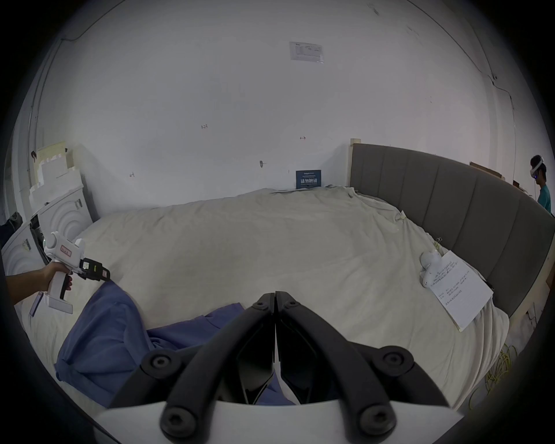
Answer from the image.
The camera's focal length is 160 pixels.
<question>closer one? the surface at 326,319 / the surface at 325,162</question>
<answer>The surface at 326,319 is closer to the camera.</answer>
<question>Depth of the surface at 174,266 from the viewer? A rough figure will do.</question>
<answer>Looks like 415 millimetres.</answer>
<question>If I'm looking through this camera, how far away is the surface at 353,172? A rough figure will do.</question>
<answer>About 939 millimetres from the camera.</answer>
<question>Depth check: which is nearer the camera, the surface at 389,179 or the surface at 186,110?</question>
<answer>The surface at 389,179, it seems.</answer>
<question>Please compute the straight-line distance between the surface at 353,172 and the surface at 328,138. A rough figure will do.</question>
<answer>Close to 288 millimetres.</answer>
<question>How much distance lies between the surface at 326,319 and the surface at 389,179, point to point? A rough figure will do.</question>
<answer>Best guess: 666 millimetres.</answer>
<question>Find the real distance, not the image one, between the surface at 174,266 and the surface at 325,162. A rough figure will do.</question>
<answer>Straight line: 1051 millimetres.</answer>
